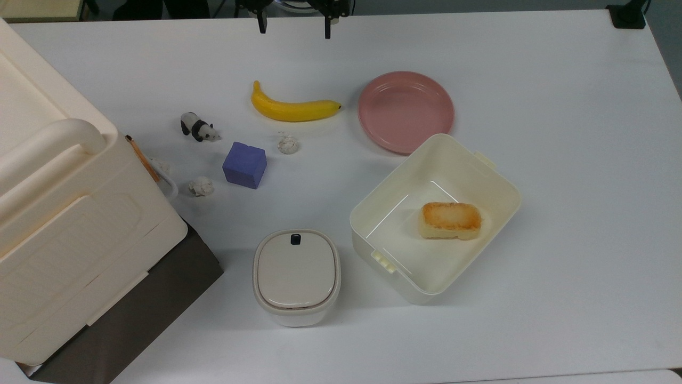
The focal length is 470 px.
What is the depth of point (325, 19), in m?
0.641
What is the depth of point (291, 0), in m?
0.615
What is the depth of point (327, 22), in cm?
64.3
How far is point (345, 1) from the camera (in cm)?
60.6
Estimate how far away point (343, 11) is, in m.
0.622
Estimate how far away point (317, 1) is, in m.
0.607
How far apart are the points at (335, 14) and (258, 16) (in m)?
0.106
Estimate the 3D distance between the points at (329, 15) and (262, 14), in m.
0.095
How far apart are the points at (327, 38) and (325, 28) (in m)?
0.018
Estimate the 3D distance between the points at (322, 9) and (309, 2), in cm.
2.2
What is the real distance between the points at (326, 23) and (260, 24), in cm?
9.2
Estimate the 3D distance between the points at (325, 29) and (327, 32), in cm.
0.6
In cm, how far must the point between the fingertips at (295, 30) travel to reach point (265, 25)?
4.3
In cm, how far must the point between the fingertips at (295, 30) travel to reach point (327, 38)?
4.9
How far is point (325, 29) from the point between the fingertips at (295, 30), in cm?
5.0
